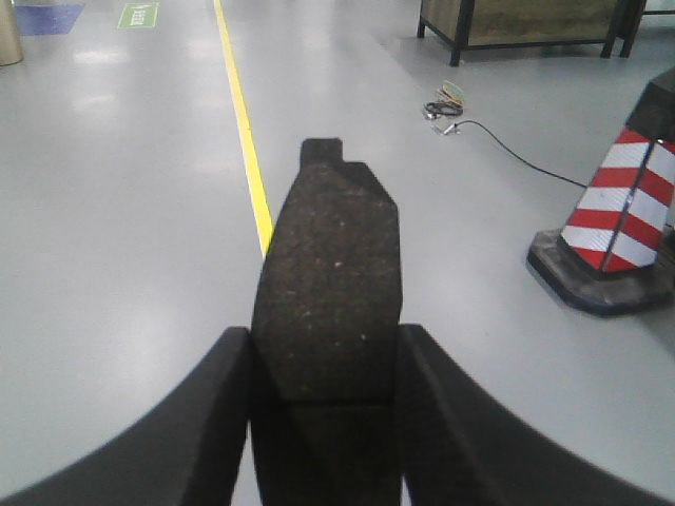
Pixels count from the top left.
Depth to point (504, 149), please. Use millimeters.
Approx. 2372 millimeters
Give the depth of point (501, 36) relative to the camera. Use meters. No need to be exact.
Approx. 3.23 meters
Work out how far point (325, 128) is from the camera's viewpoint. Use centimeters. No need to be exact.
Approx. 252 centimeters
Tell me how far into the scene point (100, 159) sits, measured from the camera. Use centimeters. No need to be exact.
Approx. 224 centimeters
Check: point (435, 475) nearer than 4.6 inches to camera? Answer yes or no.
Yes
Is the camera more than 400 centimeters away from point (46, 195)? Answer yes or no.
No
